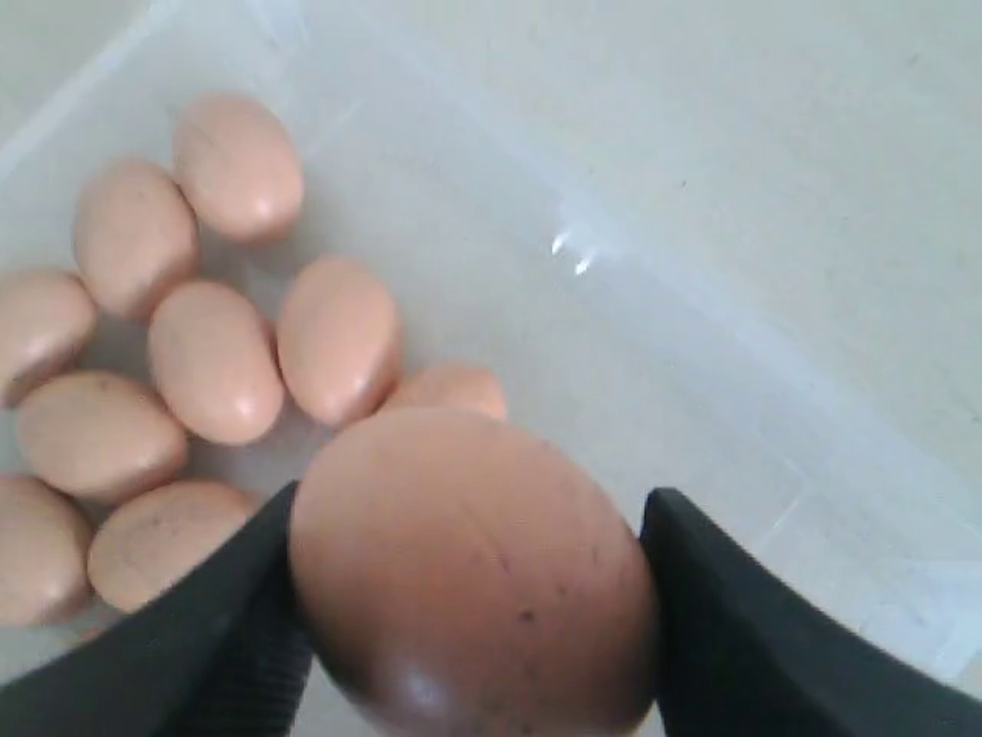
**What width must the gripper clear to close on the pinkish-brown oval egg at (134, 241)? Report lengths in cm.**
4

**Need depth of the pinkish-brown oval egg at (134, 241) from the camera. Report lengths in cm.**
26

